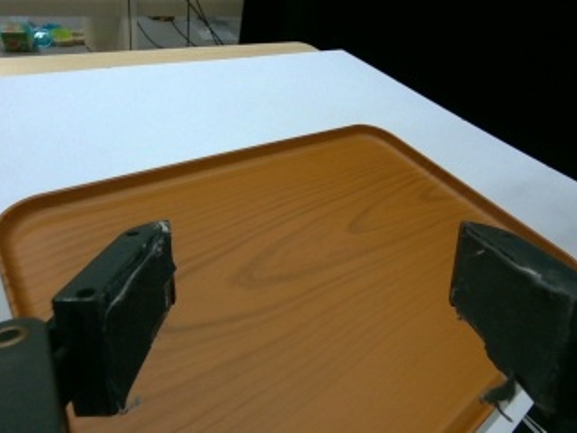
**Question:** Could you figure out which of the spot at pixel column 550, row 147 and the spot at pixel column 283, row 121 is farther away?
**Answer:** the spot at pixel column 550, row 147

**Question:** What's the z-distance of the wooden tray at column 303, row 262 from the camera? Round it.
**Answer:** 0.28 m

**Question:** How distant is the wooden tray at column 303, row 262 from the spot at pixel column 80, row 318? Round it.
**Answer:** 0.22 m

